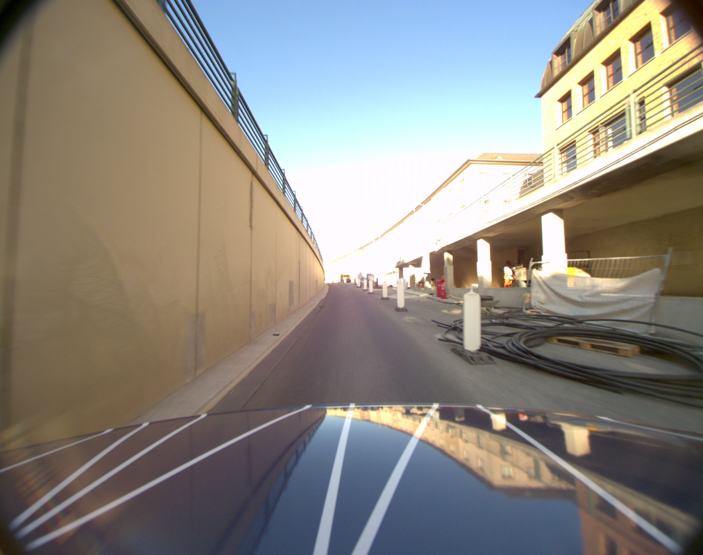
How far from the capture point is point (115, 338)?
7.91ft

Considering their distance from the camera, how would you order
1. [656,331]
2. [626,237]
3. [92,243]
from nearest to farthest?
[92,243] < [656,331] < [626,237]

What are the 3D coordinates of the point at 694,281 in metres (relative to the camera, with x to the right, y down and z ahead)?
(11.20, 0.04, 8.11)

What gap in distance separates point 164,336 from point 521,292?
10.8 meters

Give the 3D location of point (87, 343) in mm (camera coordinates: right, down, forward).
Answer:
(-2305, 548, 2144)

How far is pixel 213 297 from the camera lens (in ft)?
13.5

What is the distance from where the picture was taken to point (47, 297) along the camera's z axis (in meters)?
1.87

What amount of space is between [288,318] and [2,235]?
25.9 feet

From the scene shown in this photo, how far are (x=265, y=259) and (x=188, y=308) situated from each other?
3.28 meters

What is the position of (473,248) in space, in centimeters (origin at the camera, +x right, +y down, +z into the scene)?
(753, -200, 1543)

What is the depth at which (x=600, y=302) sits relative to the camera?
641cm

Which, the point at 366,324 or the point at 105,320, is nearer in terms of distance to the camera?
the point at 105,320

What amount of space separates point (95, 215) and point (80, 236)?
248mm

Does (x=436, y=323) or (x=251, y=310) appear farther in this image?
(x=436, y=323)

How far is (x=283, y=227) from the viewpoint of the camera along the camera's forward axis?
8.67 meters

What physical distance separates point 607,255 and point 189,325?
15427 mm

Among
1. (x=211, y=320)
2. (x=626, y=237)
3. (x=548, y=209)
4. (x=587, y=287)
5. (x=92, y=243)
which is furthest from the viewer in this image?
(x=626, y=237)

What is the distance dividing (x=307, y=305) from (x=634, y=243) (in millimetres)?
14418

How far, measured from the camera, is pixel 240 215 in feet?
17.0

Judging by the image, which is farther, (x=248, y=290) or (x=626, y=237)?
(x=626, y=237)

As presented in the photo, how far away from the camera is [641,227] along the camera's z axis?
9.57 meters

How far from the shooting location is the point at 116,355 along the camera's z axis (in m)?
2.42

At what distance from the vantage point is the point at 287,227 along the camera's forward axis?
30.4 feet
